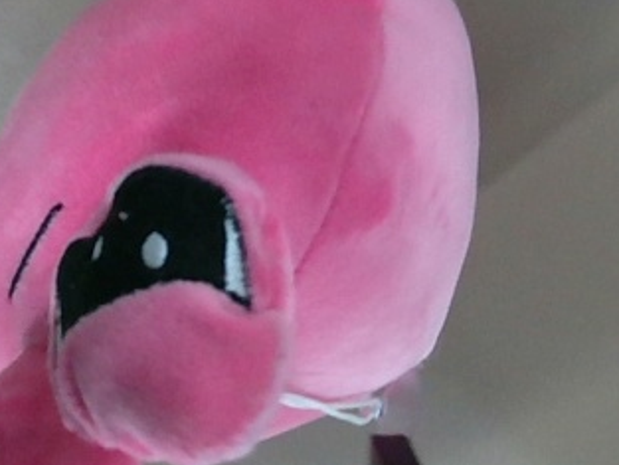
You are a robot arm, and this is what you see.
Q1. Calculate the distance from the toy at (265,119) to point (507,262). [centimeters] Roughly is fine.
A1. Approx. 20 centimeters.

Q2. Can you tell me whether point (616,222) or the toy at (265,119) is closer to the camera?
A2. The toy at (265,119).

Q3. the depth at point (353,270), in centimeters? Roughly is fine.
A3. Approx. 18 centimeters.

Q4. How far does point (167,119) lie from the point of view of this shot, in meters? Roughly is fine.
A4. Approx. 0.17 meters.

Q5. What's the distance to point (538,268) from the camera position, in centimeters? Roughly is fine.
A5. Approx. 34 centimeters.

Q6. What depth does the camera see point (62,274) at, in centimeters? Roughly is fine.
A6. Approx. 15 centimeters.

